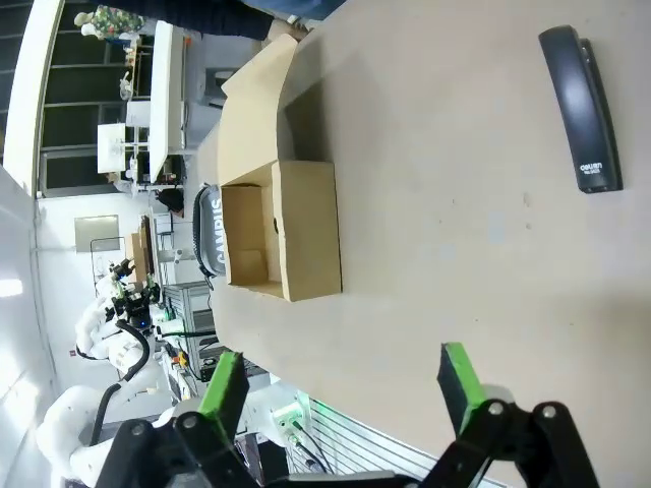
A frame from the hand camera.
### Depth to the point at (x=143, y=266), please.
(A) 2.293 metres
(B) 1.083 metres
A

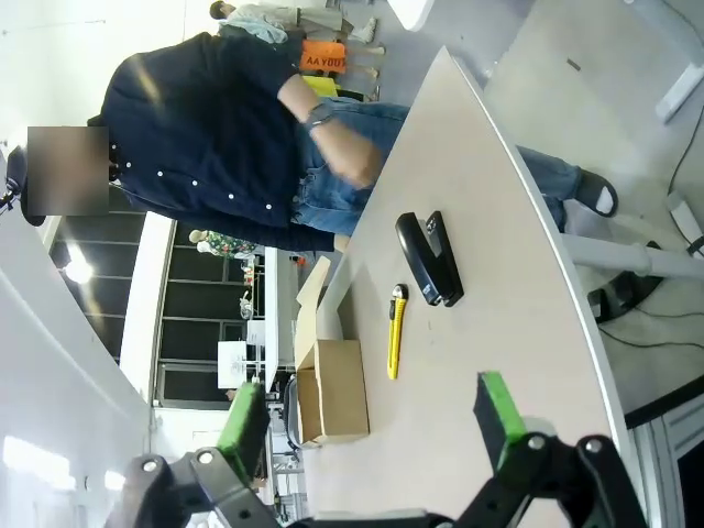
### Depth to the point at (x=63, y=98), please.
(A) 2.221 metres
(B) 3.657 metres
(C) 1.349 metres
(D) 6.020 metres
B

